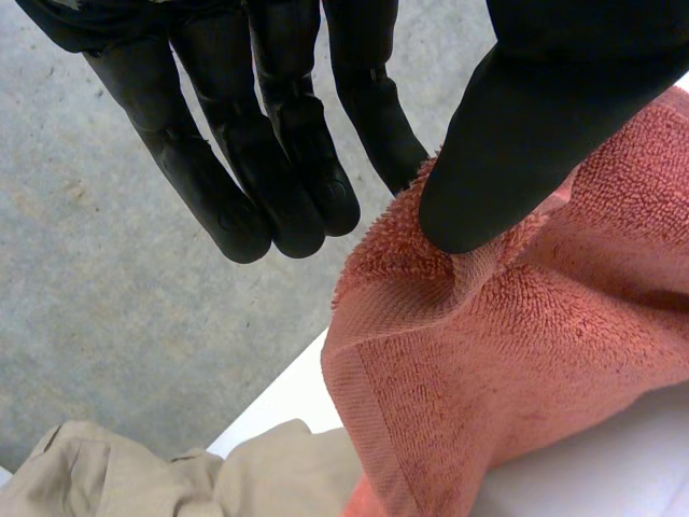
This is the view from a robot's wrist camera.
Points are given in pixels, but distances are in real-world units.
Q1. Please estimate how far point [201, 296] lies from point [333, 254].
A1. about 22.3 centimeters

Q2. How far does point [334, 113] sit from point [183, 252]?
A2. about 33.4 centimeters

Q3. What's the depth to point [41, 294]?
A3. about 57.2 centimeters

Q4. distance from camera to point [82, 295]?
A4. about 59.1 centimeters

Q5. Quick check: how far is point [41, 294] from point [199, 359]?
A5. about 23.3 centimeters

